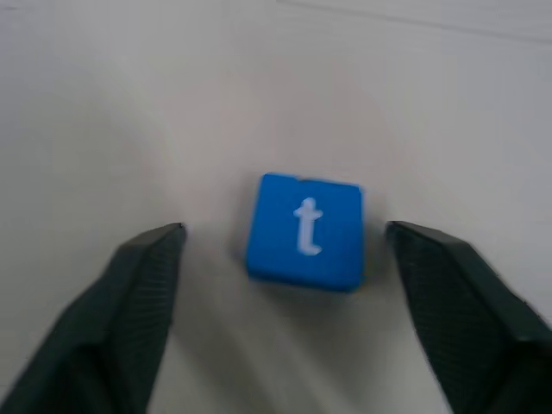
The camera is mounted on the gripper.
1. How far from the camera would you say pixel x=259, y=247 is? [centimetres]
9.9 centimetres
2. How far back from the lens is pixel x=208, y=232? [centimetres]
11.6 centimetres
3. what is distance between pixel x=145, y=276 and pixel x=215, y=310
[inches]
1.6 inches
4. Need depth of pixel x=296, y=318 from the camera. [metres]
0.105 metres
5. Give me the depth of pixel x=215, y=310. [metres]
0.104 metres
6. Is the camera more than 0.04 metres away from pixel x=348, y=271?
yes
